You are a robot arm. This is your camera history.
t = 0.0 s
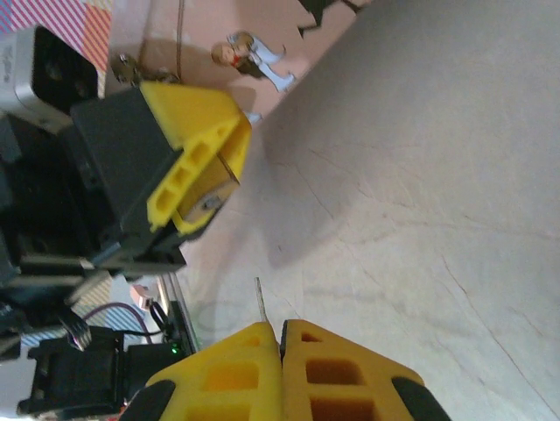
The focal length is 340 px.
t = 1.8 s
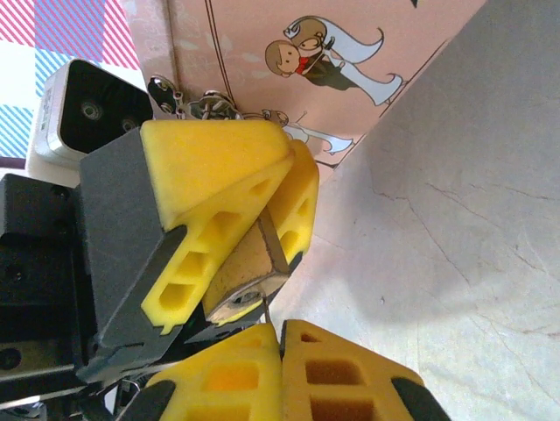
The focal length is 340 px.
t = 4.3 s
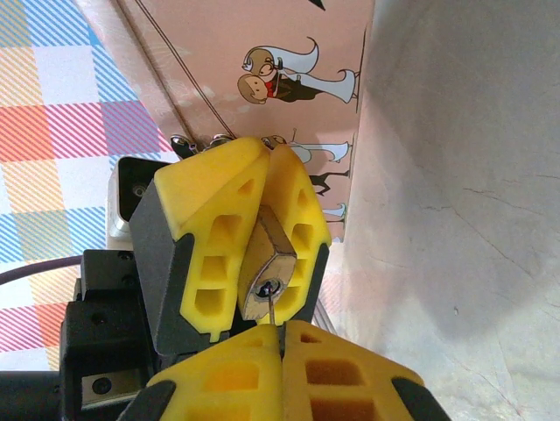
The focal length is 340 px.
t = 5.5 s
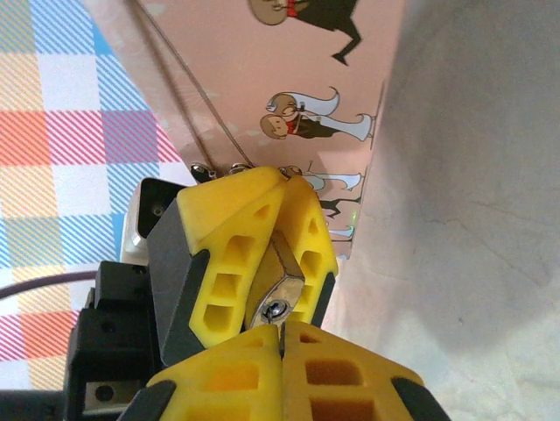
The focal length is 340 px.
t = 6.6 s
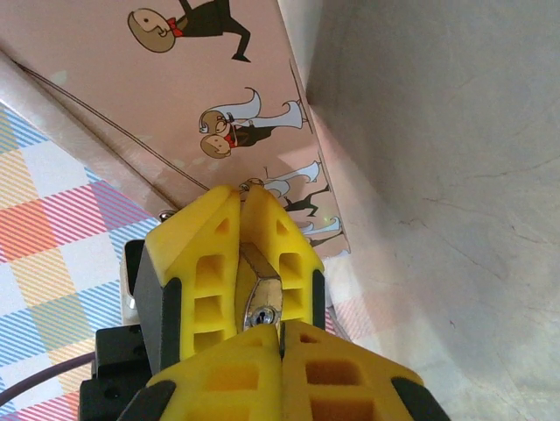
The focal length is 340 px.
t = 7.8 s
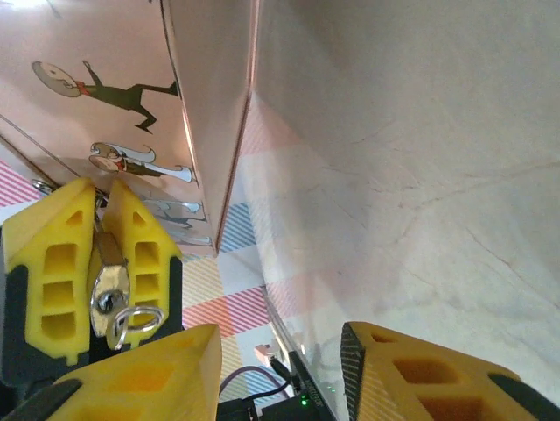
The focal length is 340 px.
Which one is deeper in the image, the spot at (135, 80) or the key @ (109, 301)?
the key @ (109, 301)
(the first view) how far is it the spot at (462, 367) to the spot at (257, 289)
approximately 16.1 cm
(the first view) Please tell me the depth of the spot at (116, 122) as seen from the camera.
approximately 13.8 cm
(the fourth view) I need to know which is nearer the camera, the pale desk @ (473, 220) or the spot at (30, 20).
the pale desk @ (473, 220)
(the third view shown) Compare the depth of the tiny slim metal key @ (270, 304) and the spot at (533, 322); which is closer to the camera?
the tiny slim metal key @ (270, 304)
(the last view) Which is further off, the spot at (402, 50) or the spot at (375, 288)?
the spot at (375, 288)
